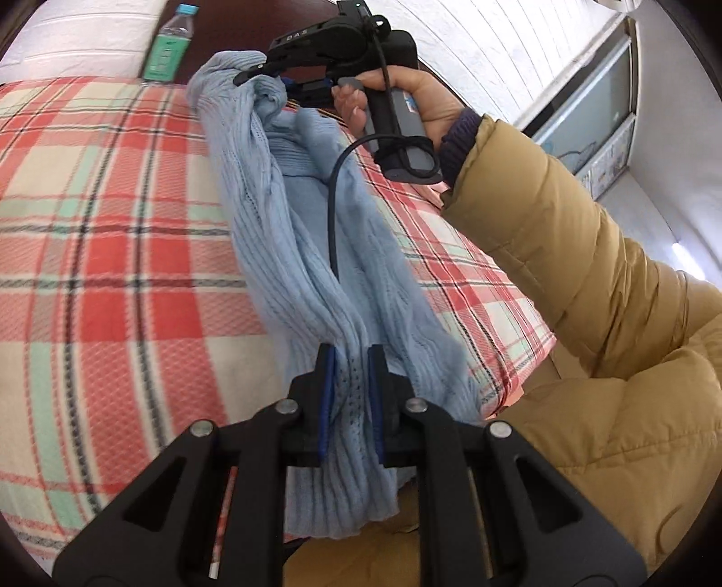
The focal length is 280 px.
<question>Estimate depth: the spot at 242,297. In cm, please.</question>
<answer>Roughly 18.7 cm.</answer>
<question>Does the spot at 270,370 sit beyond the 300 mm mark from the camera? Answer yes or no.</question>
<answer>No</answer>
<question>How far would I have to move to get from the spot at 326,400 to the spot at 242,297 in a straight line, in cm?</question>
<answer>My estimate is 12.8 cm.</answer>
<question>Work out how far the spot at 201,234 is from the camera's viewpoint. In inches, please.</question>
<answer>Close to 7.6 in.</answer>
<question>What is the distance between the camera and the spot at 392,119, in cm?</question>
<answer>I'd estimate 16.8 cm.</answer>
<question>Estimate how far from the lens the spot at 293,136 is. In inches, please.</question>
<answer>I'd say 10.7 in.</answer>
